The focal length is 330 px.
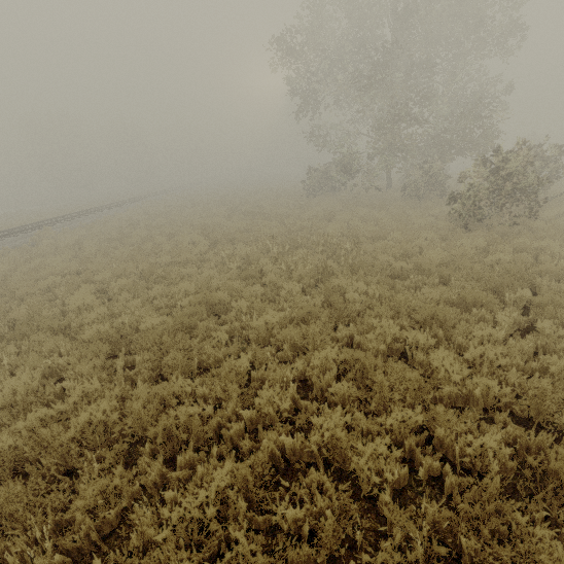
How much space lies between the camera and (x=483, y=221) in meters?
14.4

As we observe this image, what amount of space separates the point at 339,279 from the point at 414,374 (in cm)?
403

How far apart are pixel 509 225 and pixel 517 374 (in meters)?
9.85

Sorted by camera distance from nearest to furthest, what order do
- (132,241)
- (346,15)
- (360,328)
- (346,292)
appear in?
(360,328)
(346,292)
(132,241)
(346,15)

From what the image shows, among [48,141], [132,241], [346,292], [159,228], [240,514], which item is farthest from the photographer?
[48,141]

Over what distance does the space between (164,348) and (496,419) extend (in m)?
5.39

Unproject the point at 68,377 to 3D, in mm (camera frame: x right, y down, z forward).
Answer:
(-3816, 1713, 5821)

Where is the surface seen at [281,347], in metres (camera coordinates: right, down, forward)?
(-0.01, 1.30, 6.40)

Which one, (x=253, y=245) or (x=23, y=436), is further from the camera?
(x=253, y=245)

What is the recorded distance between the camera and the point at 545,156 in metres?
17.3

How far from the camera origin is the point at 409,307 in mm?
7417

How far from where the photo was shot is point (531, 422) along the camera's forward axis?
4.34 m

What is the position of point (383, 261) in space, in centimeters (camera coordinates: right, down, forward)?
(308, -59, 1004)

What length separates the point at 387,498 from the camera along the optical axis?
3.21m

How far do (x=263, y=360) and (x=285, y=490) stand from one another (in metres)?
2.51

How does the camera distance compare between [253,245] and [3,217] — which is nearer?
[253,245]

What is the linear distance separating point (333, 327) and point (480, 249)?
20.9ft

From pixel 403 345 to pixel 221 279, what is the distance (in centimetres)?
589

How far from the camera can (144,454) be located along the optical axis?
4313mm

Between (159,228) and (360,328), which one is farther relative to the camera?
(159,228)
